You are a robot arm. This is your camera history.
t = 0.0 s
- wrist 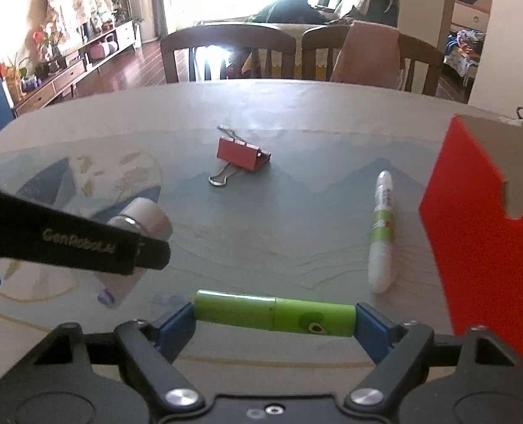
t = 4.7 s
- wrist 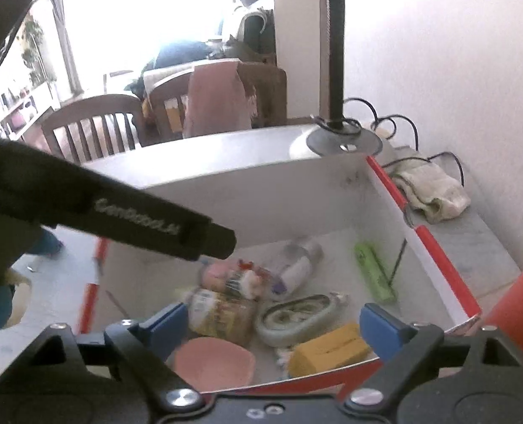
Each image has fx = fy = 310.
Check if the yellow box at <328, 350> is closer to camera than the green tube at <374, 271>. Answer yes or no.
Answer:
Yes
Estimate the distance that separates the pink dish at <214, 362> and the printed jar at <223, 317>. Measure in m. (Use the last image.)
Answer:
0.039
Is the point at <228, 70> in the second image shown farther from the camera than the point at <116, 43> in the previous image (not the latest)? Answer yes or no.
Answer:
No
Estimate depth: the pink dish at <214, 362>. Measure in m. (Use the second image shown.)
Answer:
0.236
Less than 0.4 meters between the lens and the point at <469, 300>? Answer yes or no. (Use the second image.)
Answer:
Yes
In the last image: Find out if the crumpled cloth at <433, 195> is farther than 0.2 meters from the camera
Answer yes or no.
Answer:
Yes
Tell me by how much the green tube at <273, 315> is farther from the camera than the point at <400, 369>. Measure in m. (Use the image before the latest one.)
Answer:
0.061
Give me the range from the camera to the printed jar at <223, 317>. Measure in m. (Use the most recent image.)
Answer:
0.252
